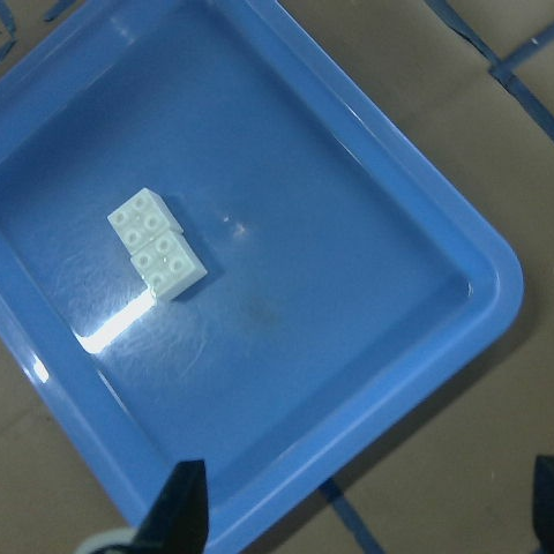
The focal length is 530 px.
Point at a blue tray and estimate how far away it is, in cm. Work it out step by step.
Pixel: (357, 283)
Edges: (34, 385), (371, 104)
Size in the image = √((371 − 34)² + (385 − 104)²) = 439 px
Real size ≈ 26.5 cm
Depth = focal length × real size ÷ size in the image = 530 × 26.5 ÷ 439 = 32.0 cm
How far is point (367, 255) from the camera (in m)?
0.331
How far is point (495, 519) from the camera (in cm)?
29.9
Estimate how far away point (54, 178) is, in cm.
37.5
